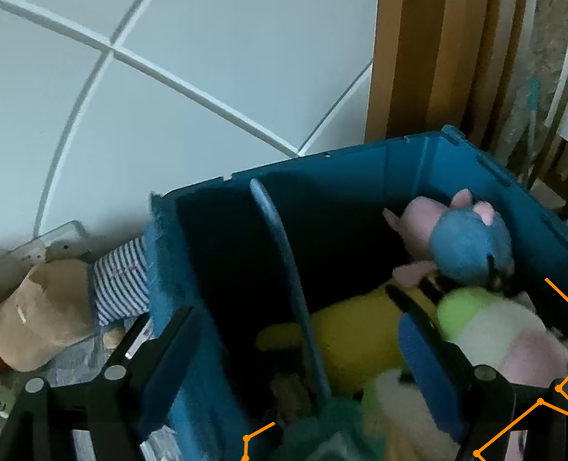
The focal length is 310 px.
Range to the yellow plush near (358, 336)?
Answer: Approximately 11.7 in
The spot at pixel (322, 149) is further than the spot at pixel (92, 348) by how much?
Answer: Approximately 6.5 in
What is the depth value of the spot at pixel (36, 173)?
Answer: Approximately 14.5 in
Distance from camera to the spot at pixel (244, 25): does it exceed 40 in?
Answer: No
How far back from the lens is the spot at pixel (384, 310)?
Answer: Approximately 12.4 in
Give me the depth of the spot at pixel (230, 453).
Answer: Approximately 5.7 in
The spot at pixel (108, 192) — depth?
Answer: Approximately 18.2 in
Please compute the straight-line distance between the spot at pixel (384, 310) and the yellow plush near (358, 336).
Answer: Approximately 1.7 in
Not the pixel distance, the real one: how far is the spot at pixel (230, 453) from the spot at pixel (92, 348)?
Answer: Approximately 18.4 in
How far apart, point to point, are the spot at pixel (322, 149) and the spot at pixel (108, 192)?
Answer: Approximately 17.0 in
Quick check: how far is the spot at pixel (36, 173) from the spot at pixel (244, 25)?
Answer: Approximately 15.9 in
